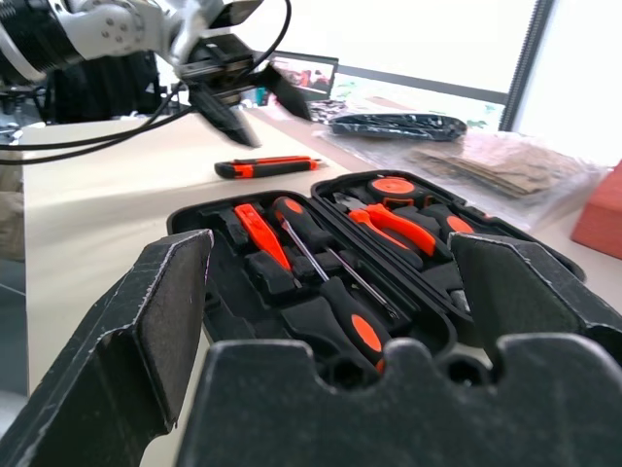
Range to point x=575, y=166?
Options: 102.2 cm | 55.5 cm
55.5 cm
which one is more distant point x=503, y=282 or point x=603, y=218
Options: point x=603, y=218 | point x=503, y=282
point x=603, y=218
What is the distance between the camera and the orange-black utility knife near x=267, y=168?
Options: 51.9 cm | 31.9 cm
51.9 cm
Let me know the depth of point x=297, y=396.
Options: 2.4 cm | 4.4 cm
4.4 cm
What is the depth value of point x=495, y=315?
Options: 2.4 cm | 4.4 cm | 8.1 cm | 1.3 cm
8.1 cm
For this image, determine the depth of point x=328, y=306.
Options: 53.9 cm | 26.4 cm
26.4 cm
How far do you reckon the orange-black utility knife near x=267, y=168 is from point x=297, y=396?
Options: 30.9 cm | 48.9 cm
48.9 cm
